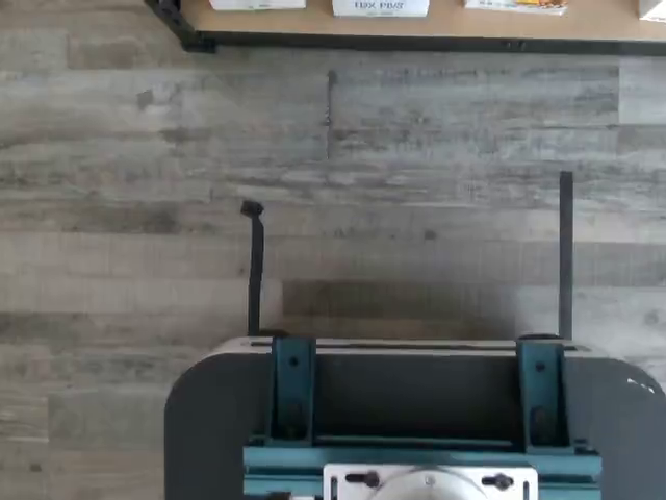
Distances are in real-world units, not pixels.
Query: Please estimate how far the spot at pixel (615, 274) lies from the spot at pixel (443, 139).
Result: 12.6 inches
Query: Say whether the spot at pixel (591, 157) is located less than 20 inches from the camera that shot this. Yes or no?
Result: no
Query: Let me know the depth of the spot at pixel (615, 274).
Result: 36.5 inches
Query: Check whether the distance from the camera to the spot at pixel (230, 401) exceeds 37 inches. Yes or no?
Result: no
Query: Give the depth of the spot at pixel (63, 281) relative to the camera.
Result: 38.7 inches
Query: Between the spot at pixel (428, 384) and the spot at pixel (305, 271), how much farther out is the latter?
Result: 12.9 inches
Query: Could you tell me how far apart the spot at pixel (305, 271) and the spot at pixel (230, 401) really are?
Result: 13.5 inches
